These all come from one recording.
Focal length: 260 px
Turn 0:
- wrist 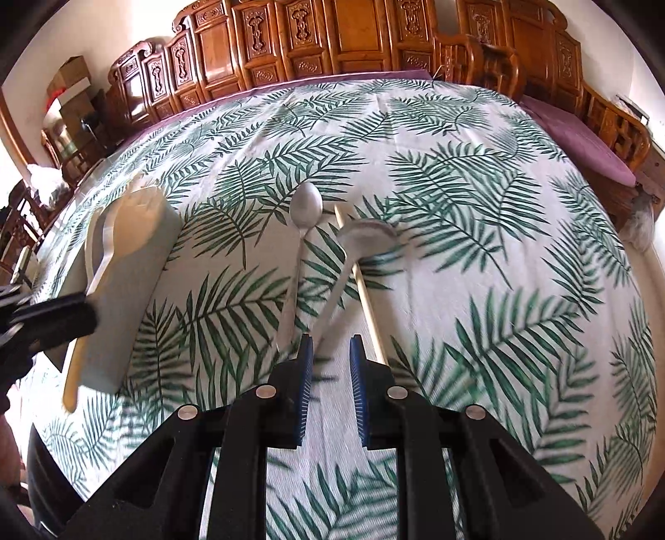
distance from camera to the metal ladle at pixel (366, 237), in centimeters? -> approx. 19.6 cm
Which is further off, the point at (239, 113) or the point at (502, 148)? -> the point at (239, 113)
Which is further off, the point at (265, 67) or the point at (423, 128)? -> the point at (265, 67)
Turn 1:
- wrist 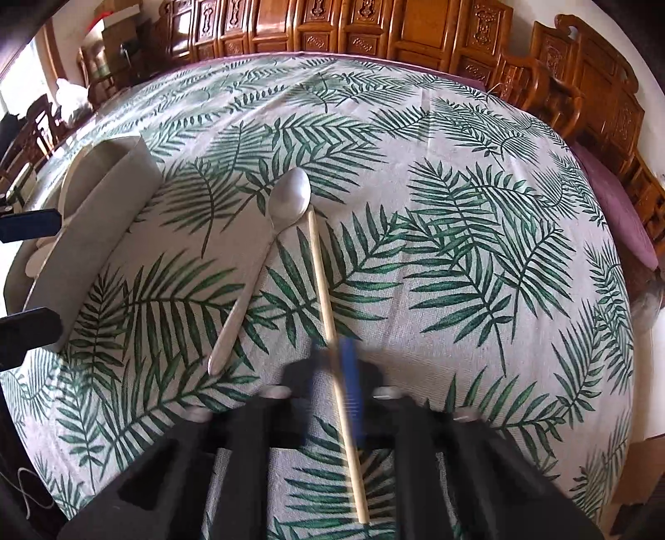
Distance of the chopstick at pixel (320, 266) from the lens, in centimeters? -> approx. 14.9 cm
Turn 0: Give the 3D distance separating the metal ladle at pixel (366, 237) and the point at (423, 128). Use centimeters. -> approx. 21.9 cm
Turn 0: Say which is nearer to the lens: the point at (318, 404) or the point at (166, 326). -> the point at (318, 404)
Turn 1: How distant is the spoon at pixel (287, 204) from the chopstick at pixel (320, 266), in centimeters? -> approx. 5.5 cm
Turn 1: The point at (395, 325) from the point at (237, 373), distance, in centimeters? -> approx. 9.0 cm
